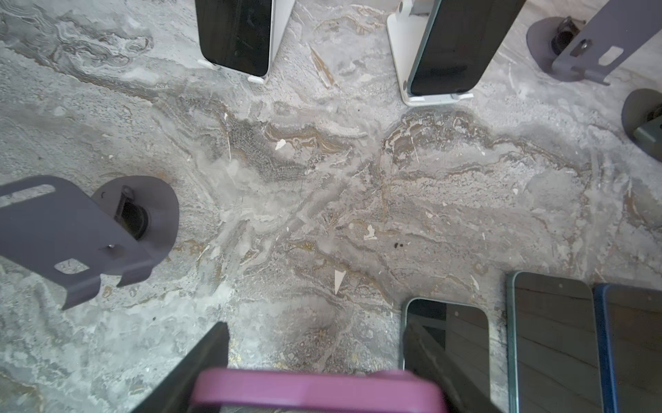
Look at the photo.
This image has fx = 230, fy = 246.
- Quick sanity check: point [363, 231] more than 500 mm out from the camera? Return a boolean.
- False
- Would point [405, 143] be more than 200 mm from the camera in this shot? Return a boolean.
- True
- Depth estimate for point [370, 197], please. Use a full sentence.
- Seen from the camera, point [370, 197] lies at a depth of 223 mm.
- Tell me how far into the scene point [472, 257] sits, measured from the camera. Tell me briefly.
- The distance between the lens and point [472, 257] is 215 mm.
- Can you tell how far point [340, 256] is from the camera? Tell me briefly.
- In camera coordinates, point [340, 256] has a depth of 209 mm.
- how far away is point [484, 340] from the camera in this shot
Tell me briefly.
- From the lens, point [484, 340] is about 191 mm away.
